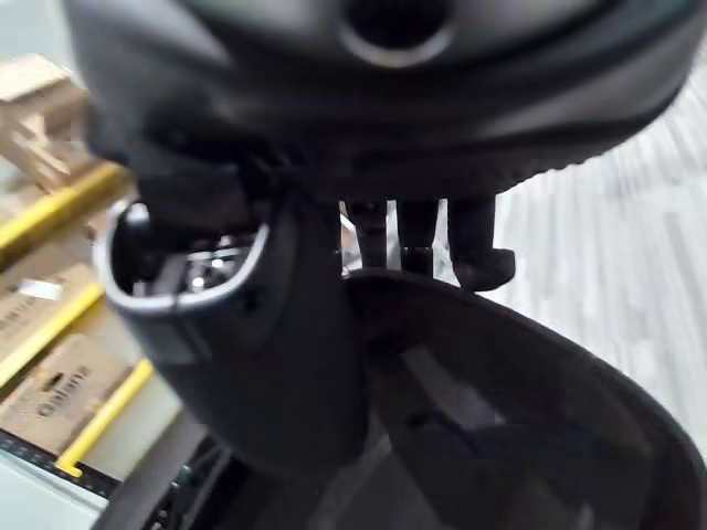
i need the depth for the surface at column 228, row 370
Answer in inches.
around 2.4 inches
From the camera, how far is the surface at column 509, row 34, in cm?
around 4.2 centimetres
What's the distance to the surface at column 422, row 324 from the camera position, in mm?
around 123 millimetres
